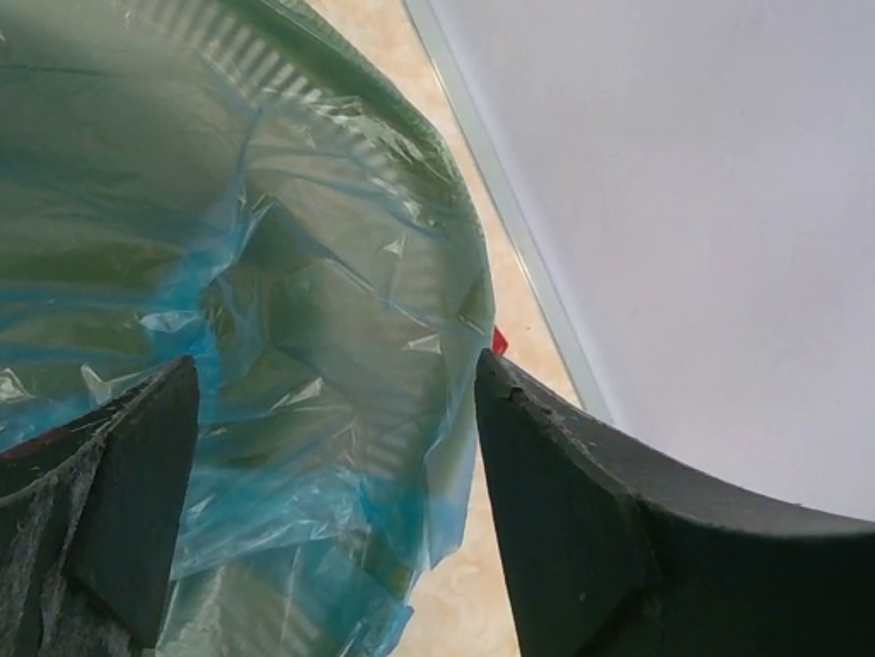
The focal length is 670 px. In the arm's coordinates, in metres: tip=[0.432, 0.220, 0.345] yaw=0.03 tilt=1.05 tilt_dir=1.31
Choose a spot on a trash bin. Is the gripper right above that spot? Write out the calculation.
Trash bin: at (103, 157)
Going straight down, the gripper lands at: (259, 364)
Gap right in the picture ≈ -0.045 m
Gap up in the picture ≈ 0.055 m
Picture right, in the arm's axes = (cos(yaw), sin(yaw)) = (cos(0.03), sin(0.03)) = (1.000, 0.030)
Picture up, in the arm's axes = (-sin(yaw), cos(yaw)) = (-0.030, 1.000)
Move = gap right × picture right + gap up × picture up = -0.045 × (1.000, 0.030) + 0.055 × (-0.030, 1.000) = (-0.047, 0.054) m
Target = tip + move = (0.432, 0.220) + (-0.047, 0.054) = (0.385, 0.274) m
Distance to move = √((-0.047)² + 0.054²) = 0.072 m
Lined up (within 0.02 m)? 0.072 ≥ 0.02, so no
